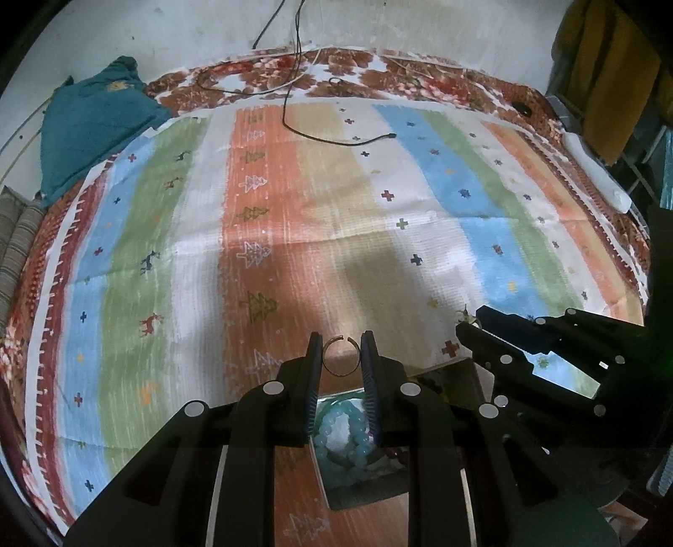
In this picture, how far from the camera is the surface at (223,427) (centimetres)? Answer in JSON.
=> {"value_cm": 6.2}
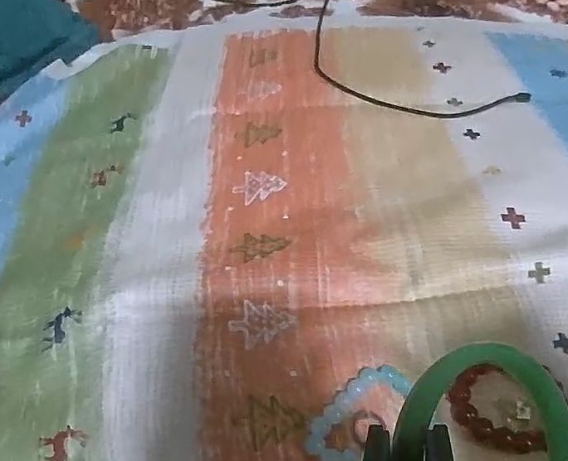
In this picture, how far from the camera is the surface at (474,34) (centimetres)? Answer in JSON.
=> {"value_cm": 58.0}
